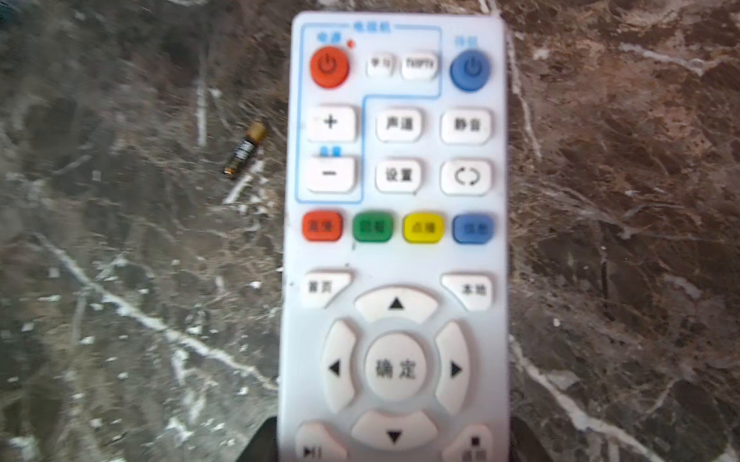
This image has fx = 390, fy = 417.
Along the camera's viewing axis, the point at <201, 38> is 332 millimetres out.
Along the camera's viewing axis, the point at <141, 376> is 275 millimetres out.
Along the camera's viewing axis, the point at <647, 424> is 169 millimetres out.
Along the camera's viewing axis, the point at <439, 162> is 82 millimetres out.
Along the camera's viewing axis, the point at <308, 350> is 80 millimetres out.
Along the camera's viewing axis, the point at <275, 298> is 250 millimetres out.
